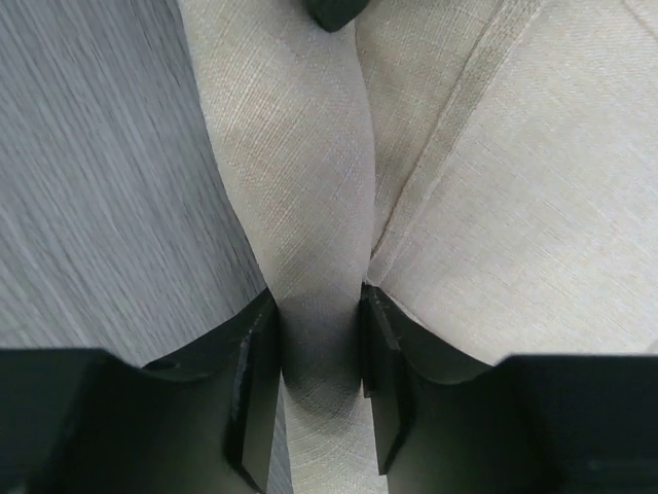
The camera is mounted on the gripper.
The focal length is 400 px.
The surface at (382,399) from the surface at (500,256), distance?
[A] 4 centimetres
[B] 6 centimetres
[C] 9 centimetres
[D] 13 centimetres
C
How far does the camera sit from the surface at (500,256)?
[A] 9 centimetres
[B] 28 centimetres
[C] 5 centimetres
[D] 16 centimetres
D
Which one is more distant from the lens: the surface at (212,292) or the surface at (514,448)?
[A] the surface at (514,448)
[B] the surface at (212,292)
B
Estimate the distance between the camera and the surface at (382,399).
[A] 5 centimetres
[B] 10 centimetres
B
What's the z-distance of the surface at (379,68) from the camera?
[A] 6 centimetres
[B] 13 centimetres
B
What distance separates the surface at (394,213) from the surface at (379,68)?
[A] 5 centimetres
[B] 3 centimetres
A
Does the camera see the surface at (394,213) from a shorter distance than the surface at (96,101)?
[A] Yes
[B] No
B
How far from the surface at (514,448) is the surface at (212,292)?
[A] 13 centimetres
[B] 8 centimetres
A
